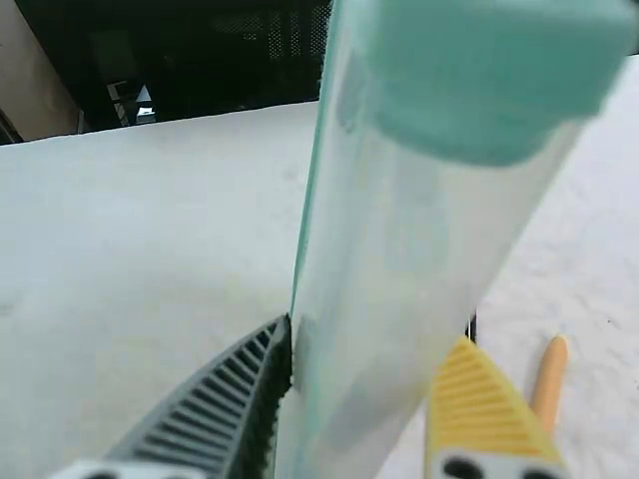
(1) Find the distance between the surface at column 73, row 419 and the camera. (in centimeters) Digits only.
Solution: 23.6
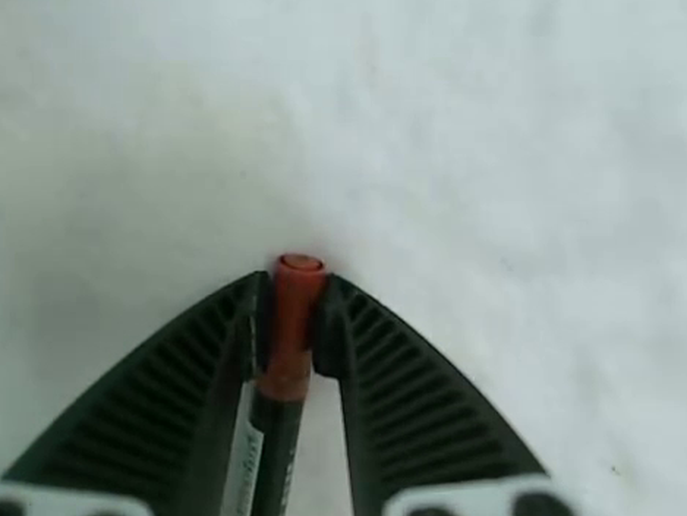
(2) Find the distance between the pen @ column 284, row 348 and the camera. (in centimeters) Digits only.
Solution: 12.5
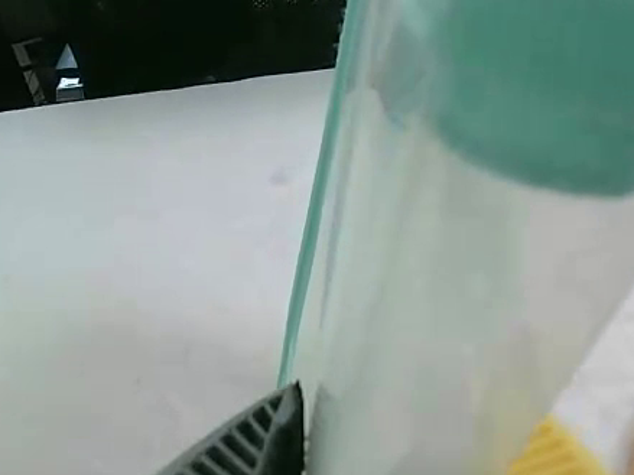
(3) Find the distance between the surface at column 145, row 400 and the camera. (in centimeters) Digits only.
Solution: 27.4
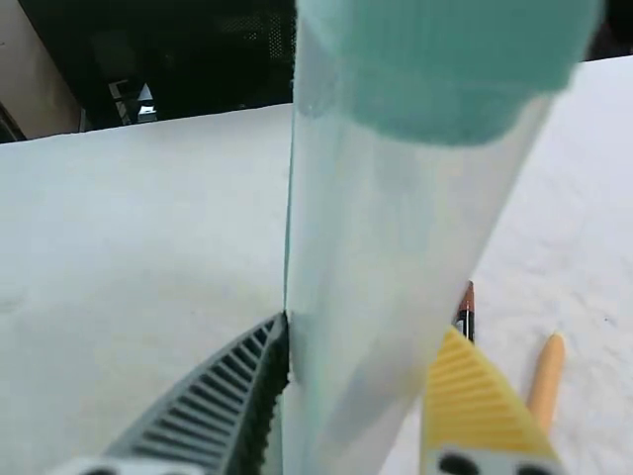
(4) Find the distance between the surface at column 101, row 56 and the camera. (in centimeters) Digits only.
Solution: 128.3
